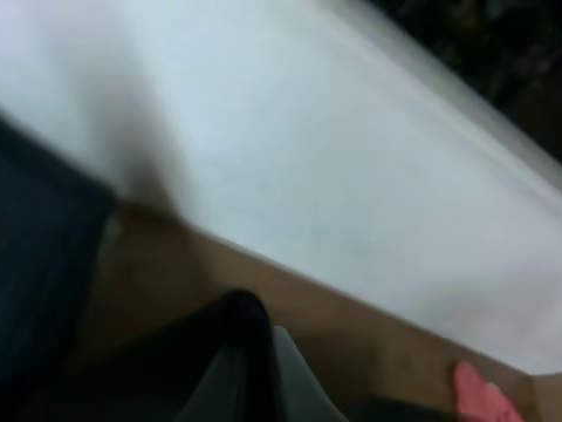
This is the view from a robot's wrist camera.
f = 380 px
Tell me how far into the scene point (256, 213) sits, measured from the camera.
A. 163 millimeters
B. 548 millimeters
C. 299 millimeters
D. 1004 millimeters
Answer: B
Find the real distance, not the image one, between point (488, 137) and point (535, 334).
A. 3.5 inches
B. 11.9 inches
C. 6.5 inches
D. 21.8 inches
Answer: D
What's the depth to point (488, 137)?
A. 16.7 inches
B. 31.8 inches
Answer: A
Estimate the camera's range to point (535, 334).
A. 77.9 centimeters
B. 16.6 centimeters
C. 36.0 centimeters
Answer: A
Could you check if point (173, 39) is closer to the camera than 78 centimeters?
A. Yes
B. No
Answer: A
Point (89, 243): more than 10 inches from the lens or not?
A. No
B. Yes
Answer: B
